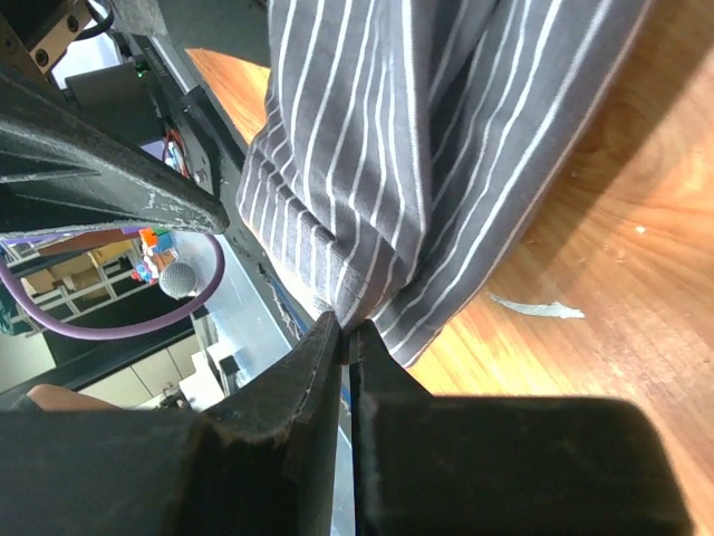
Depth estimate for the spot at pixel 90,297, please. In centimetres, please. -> The spot at pixel 90,297 has a depth from the camera of 542.1 centimetres.
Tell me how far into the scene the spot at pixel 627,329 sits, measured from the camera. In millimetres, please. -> From where the picture was taken, the spot at pixel 627,329 is about 109 millimetres away.
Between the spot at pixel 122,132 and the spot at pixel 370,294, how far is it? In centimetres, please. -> The spot at pixel 122,132 lies at a distance from the spot at pixel 370,294 of about 32.3 centimetres.
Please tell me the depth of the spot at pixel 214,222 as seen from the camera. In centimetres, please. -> From where the picture was taken, the spot at pixel 214,222 is about 14.3 centimetres away.
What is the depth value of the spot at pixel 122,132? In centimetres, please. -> From where the picture was taken, the spot at pixel 122,132 is about 36.7 centimetres away.
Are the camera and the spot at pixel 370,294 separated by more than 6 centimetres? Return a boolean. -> true
